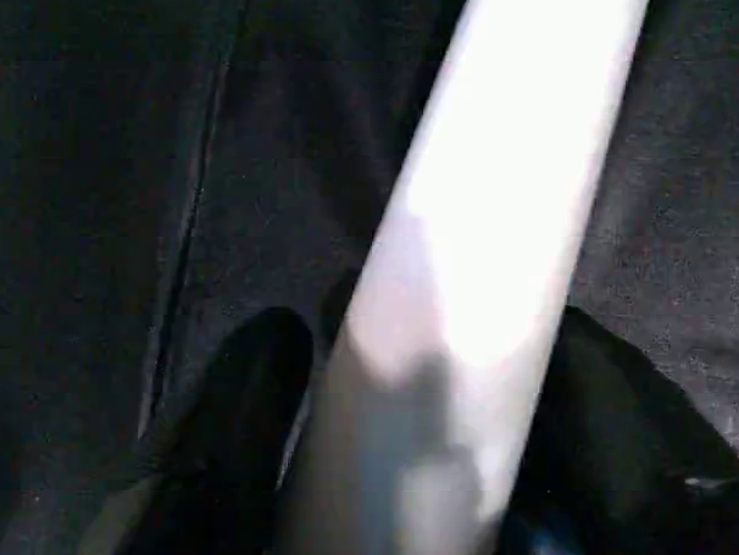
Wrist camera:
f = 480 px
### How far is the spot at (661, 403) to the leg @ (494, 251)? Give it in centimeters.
3.3

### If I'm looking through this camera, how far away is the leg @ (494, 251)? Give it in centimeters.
7.9

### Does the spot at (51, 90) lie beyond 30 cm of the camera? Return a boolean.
false

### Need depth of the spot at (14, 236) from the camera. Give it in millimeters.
182

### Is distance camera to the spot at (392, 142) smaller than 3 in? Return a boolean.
false

